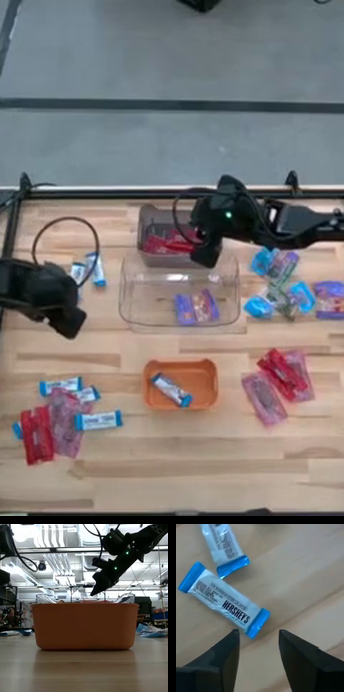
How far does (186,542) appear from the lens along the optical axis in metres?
0.147

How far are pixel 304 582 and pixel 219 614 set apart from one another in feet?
0.329

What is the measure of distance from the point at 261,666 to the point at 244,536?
0.474ft

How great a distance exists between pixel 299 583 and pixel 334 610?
2.05 inches

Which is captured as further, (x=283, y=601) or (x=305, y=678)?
(x=283, y=601)

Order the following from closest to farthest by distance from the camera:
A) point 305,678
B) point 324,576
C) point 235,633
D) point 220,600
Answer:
point 305,678 < point 235,633 < point 220,600 < point 324,576

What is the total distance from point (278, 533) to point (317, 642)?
0.428 feet

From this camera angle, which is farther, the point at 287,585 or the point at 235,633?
the point at 287,585

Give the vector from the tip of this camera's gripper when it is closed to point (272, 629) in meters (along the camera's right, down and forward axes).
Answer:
(0.014, 0.004, 0.063)

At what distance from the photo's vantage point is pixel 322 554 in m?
0.172

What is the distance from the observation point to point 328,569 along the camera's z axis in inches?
6.89

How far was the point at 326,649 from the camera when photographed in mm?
186

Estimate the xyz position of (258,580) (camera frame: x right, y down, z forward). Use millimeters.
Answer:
(-2, -29, 164)

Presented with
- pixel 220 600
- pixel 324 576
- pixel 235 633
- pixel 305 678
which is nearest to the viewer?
pixel 305 678

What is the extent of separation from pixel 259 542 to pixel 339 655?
16.2 centimetres

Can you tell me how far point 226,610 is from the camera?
0.502 feet

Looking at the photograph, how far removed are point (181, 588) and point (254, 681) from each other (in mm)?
131

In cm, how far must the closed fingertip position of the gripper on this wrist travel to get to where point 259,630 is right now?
6.0

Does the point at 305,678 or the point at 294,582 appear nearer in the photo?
the point at 305,678

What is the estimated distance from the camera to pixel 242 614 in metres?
0.155

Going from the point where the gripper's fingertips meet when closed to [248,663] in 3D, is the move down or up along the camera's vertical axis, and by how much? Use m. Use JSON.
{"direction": "down", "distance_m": 0.043}

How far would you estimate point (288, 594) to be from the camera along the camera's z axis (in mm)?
171

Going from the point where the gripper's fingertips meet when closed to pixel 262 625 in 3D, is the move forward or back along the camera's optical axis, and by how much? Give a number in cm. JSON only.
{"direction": "forward", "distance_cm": 4.7}

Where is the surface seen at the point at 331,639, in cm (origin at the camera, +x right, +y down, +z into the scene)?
(8.3, 3.8, 18.5)

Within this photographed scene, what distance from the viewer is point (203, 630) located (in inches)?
6.29

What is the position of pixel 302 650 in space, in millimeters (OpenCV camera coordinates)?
(20, 21, 75)

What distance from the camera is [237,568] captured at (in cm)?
14.9
